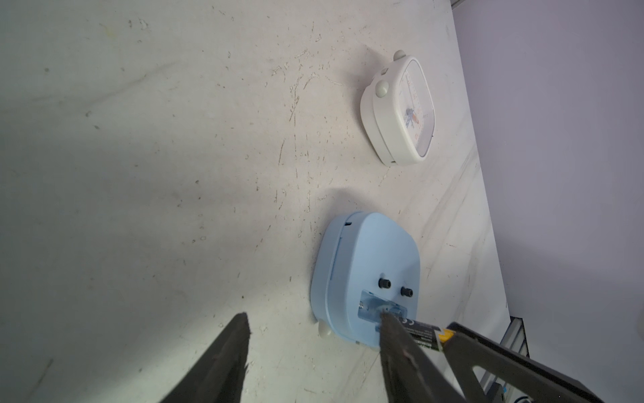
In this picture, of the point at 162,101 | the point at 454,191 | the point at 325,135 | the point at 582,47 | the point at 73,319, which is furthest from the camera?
the point at 582,47

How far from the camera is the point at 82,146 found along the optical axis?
0.107m

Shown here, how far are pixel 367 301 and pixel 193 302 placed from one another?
110 millimetres

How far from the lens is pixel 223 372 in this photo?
0.064m

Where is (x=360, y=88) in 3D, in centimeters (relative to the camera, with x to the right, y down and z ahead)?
(4.9, -11.3, 25.0)

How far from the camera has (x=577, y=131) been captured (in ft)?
1.408

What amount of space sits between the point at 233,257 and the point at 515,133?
2.043 feet

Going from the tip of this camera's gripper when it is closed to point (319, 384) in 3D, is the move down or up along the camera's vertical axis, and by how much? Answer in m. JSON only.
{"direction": "down", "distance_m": 0.079}

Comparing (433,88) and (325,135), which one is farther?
(433,88)

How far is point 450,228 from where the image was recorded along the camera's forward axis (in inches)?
13.73

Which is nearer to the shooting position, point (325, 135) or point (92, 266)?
point (92, 266)

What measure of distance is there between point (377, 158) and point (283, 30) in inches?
5.75

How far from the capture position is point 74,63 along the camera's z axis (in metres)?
0.109

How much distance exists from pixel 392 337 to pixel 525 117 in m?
0.613

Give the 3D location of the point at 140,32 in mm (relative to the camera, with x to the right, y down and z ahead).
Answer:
(-99, -88, 127)

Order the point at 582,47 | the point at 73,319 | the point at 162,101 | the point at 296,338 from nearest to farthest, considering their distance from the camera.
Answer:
the point at 73,319 → the point at 162,101 → the point at 296,338 → the point at 582,47

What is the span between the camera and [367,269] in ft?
0.526

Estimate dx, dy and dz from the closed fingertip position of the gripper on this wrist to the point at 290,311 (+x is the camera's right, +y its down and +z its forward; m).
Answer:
(-0.019, 0.026, 0.067)

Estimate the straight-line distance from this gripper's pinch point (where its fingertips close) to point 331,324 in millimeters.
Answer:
72

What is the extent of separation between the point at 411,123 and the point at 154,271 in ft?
0.827

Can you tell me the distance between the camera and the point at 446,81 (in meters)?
0.423

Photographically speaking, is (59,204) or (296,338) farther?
(296,338)

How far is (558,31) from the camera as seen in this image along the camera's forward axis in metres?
0.434

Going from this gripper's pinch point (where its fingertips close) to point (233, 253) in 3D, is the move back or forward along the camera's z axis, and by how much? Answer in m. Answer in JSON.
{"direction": "forward", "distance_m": 0.048}

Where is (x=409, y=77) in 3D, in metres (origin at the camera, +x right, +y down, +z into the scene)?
(0.095, -0.116, 0.230)

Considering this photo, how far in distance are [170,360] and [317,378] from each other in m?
0.104

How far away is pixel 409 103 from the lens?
0.238 m
